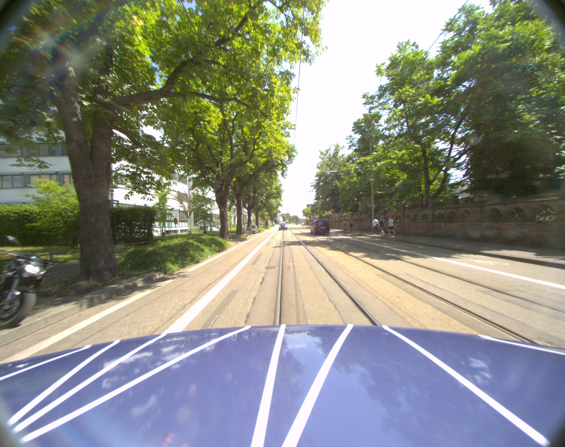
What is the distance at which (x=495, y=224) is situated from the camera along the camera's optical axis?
401 inches

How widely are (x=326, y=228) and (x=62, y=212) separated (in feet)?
66.4

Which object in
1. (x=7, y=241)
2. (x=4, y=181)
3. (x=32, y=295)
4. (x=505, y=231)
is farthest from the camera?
(x=4, y=181)

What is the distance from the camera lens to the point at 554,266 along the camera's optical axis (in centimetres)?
630

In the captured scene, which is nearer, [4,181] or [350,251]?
[350,251]

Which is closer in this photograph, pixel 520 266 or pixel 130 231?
pixel 520 266

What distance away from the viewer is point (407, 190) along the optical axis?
36.5 metres

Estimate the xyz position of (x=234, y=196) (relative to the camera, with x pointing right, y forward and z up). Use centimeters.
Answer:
(-679, 2763, 401)

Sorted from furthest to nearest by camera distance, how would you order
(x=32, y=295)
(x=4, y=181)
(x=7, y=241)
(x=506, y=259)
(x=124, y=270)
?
(x=4, y=181) > (x=7, y=241) > (x=506, y=259) > (x=124, y=270) > (x=32, y=295)

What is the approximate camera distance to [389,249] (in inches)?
456

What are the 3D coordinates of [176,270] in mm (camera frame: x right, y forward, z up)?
(-3983, 7337, -1653)

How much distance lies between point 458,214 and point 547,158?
822 centimetres

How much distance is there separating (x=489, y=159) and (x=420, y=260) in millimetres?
15092

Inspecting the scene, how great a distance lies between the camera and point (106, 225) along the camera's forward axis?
558cm

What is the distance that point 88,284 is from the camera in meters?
5.10

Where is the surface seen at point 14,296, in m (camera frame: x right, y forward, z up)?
(-4.50, 3.33, -1.19)

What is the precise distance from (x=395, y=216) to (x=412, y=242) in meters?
5.81

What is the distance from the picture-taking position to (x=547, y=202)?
8.15 m

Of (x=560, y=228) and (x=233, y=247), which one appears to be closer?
(x=560, y=228)

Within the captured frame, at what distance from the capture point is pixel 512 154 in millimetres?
16810

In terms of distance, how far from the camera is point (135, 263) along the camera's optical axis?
6880 mm

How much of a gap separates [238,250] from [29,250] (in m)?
14.0

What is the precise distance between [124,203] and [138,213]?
309 inches
